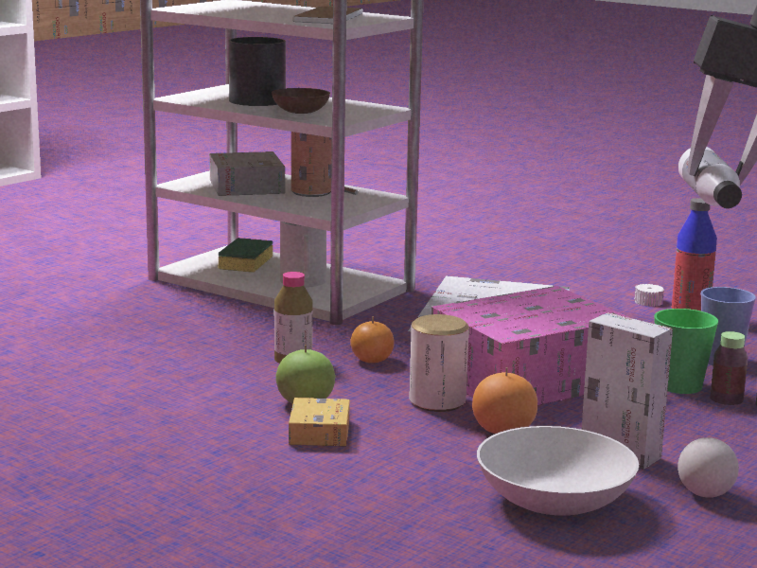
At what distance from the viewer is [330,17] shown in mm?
2082

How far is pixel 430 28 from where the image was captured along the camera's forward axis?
5.634m

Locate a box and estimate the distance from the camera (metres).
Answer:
(319, 421), 1.699 metres

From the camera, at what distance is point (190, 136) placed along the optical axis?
3.472 m

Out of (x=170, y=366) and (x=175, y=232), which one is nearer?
(x=170, y=366)

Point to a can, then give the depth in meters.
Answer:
(310, 165), 2.223 meters

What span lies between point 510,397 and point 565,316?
22.5cm

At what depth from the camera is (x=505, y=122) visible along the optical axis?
12.260 ft

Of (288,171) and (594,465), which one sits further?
(288,171)

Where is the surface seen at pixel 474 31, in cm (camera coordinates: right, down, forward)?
(38.0, -99.8, 557.6)

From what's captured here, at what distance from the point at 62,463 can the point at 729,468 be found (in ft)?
2.490

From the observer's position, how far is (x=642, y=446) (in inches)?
64.91

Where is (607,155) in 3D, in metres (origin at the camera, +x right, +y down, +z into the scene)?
(0.544, -0.305, 3.357)

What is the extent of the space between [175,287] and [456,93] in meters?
2.036

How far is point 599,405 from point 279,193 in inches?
30.52

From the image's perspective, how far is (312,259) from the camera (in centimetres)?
224.8

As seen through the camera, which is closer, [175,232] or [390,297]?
[390,297]

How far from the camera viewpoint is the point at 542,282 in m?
2.362

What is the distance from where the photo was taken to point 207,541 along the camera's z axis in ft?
4.797
